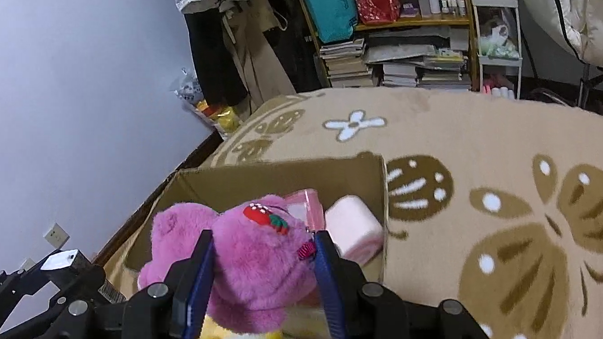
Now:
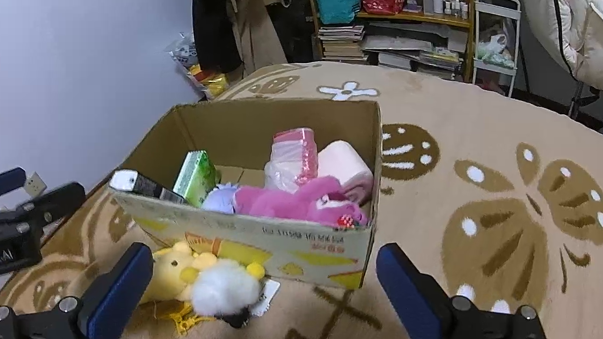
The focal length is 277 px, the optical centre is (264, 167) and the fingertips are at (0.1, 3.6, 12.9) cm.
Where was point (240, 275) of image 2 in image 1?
out of view
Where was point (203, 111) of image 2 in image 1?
[206, 177]
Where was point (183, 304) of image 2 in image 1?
out of view
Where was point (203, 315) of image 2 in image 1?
out of view
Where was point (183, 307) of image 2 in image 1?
out of view
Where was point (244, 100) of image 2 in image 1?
[248, 155]
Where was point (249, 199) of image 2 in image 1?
[261, 272]
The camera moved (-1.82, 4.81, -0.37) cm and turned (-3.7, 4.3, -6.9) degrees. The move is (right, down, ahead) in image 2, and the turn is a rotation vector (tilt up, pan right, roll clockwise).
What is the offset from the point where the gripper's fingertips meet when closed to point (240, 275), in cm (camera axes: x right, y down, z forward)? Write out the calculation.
Match in image 1: out of view, so can't triangulate
Depth ≈ 22.2 cm
Right of the camera ≈ -2.0 cm
Down from the camera ≈ 9.2 cm
From the fingertips = (right, down, depth) - fingertips = (-2.0, 9.2, 22.2) - (0.1, 3.6, 12.9) = (-2.1, 5.6, 9.3) cm
Would closing now pinch that exact spot? no
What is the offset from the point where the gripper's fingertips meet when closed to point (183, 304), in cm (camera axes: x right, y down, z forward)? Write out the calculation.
Match in image 1: out of view, so can't triangulate
Depth ≈ 23.2 cm
Right of the camera ≈ -7.7 cm
Down from the camera ≈ 13.1 cm
From the fingertips = (right, down, depth) - fingertips = (-7.7, 13.1, 23.2) - (0.1, 3.6, 12.9) = (-7.8, 9.5, 10.3) cm
Would closing now pinch that exact spot? no
